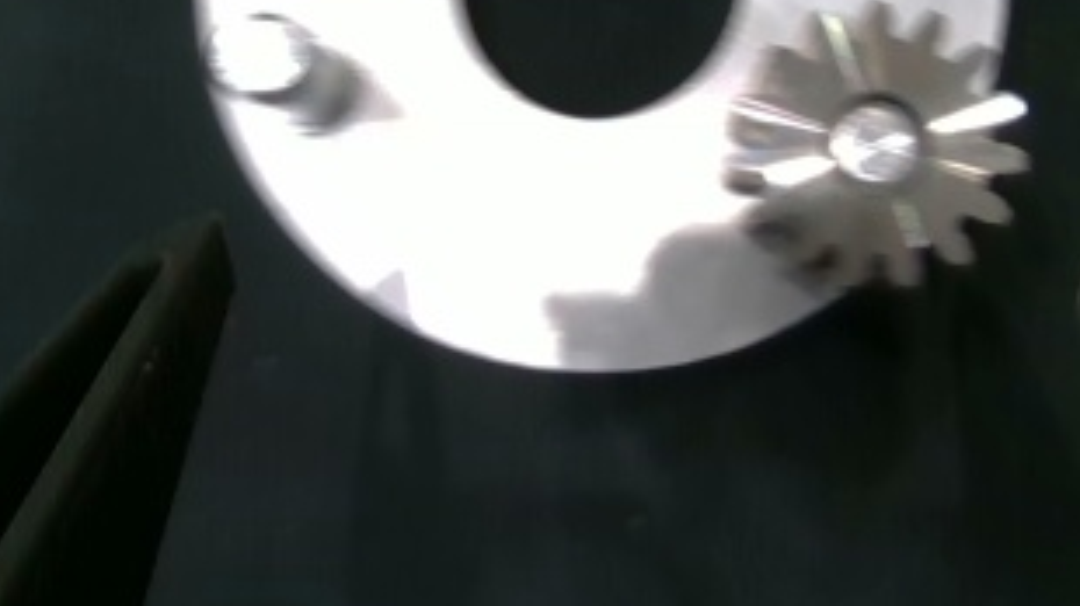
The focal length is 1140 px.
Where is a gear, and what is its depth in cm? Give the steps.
Position in the image: (869, 158)
Edges: (876, 5), (876, 280)
Size in the image = 280 - 5 = 275 px
True size ≈ 4.1 cm
Distance = focal length * true size / size in the image = 1140 * 4.1 / 275 = 17.0 cm
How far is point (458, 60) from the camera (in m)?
0.20
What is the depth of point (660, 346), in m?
0.20
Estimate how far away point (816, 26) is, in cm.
17.1
